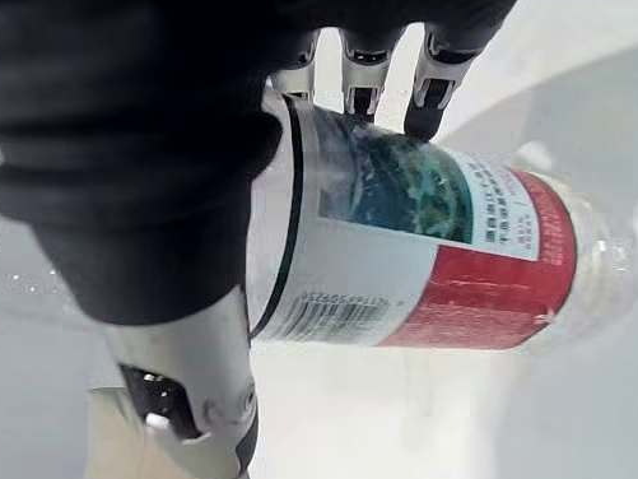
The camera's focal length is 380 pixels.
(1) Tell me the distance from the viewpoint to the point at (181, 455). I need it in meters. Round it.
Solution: 0.07 meters
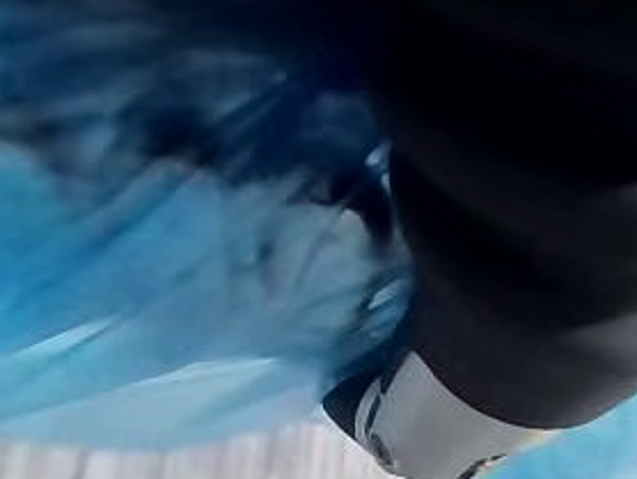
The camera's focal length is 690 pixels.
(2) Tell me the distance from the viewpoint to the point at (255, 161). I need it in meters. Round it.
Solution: 0.07 meters
